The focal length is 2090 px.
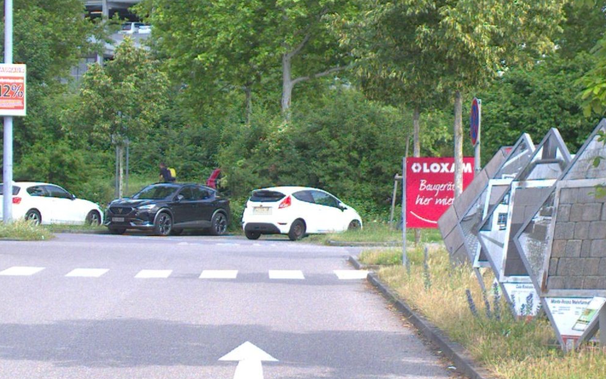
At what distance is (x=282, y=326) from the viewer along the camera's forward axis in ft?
67.1

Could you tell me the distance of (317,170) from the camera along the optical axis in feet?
217

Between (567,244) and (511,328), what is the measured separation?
4.08 ft

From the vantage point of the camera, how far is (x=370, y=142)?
6532cm

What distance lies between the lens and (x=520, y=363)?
592 inches

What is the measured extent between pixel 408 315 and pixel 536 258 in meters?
5.93

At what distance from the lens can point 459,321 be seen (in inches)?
756

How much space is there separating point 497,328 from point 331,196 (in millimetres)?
39047

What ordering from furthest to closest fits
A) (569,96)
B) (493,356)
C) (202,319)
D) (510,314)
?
(569,96) > (202,319) > (510,314) > (493,356)

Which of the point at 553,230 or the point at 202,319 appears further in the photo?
the point at 202,319

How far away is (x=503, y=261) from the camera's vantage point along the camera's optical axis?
2112cm

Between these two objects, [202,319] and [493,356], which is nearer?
[493,356]

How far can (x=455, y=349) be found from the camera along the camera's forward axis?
58.4 ft

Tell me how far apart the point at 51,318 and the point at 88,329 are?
5.22 feet

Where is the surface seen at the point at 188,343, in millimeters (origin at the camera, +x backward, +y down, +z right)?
(-18419, 1355, -1014)

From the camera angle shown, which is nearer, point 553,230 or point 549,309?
point 553,230

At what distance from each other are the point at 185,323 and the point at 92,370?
506cm

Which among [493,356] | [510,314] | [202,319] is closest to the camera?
[493,356]

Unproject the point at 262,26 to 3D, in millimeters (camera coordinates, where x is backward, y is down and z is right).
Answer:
(-73208, -5664, -1411)

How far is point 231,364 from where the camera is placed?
651 inches

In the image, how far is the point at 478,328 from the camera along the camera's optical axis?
17.9 m

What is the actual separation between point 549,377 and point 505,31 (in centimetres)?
1309

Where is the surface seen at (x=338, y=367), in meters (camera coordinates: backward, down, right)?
(-16.32, 1.38, 0.28)
